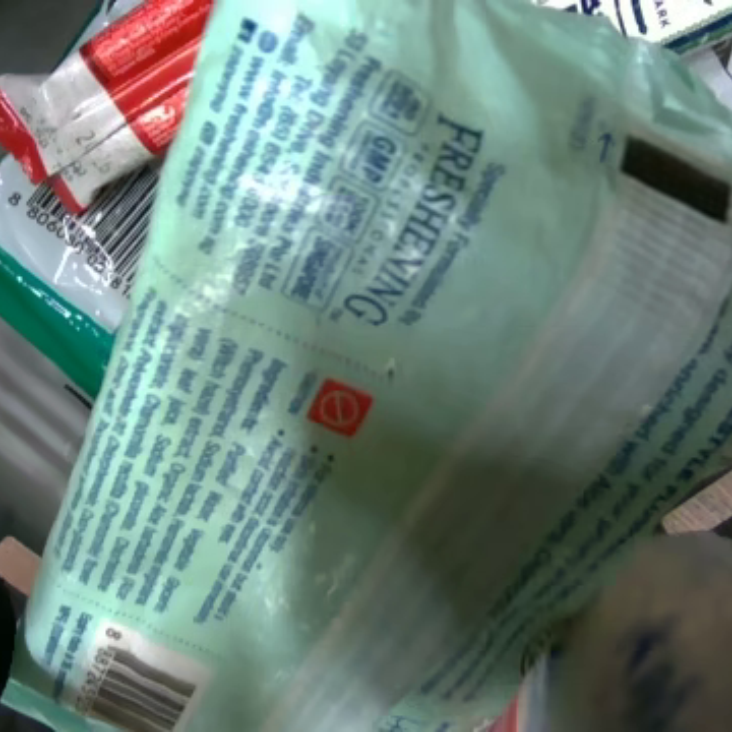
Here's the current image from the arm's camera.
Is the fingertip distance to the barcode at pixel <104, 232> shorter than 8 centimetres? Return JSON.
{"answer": false}
